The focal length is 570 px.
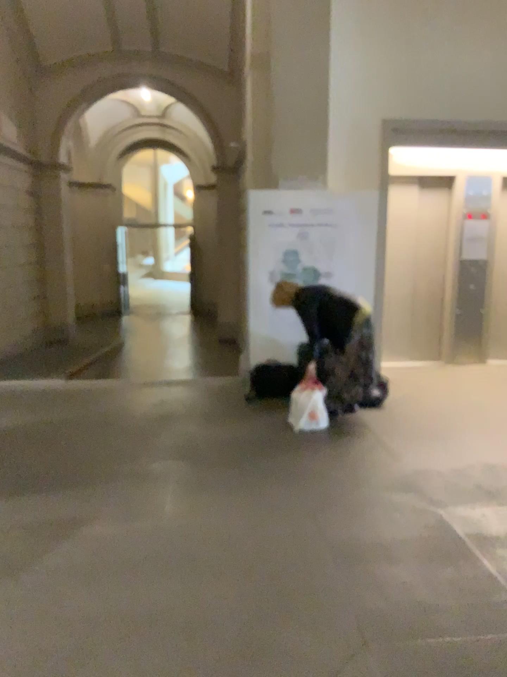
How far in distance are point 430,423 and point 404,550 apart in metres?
2.04

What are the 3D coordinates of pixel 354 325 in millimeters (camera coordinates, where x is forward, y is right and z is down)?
(4648, 807, -91)

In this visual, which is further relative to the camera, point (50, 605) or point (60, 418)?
point (60, 418)

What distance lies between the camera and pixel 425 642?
2154 millimetres

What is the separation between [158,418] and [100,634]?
2630 millimetres

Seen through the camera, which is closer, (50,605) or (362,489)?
(50,605)

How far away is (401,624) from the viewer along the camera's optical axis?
2258mm

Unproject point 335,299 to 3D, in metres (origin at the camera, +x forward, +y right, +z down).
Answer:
(4.68, 0.66, -0.31)

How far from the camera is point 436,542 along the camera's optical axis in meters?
2.86

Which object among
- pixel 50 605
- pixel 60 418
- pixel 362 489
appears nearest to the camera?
pixel 50 605

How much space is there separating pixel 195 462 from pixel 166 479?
1.02 feet

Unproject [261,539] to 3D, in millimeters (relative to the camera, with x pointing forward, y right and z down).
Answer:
(2877, 34, 1020)

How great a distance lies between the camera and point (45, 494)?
11.0 feet

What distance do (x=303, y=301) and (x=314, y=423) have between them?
1.01 metres

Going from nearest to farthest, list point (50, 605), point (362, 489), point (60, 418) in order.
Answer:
point (50, 605) → point (362, 489) → point (60, 418)

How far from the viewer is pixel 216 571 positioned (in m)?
2.61

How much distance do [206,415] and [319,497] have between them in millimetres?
1742

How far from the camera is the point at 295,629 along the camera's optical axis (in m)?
2.22

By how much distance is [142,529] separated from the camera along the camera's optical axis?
2.97 m

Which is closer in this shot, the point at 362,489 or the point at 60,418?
the point at 362,489

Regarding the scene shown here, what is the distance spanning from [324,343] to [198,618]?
2.79 m

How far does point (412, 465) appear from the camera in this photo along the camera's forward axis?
3811 mm

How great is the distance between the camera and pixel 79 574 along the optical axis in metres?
2.58
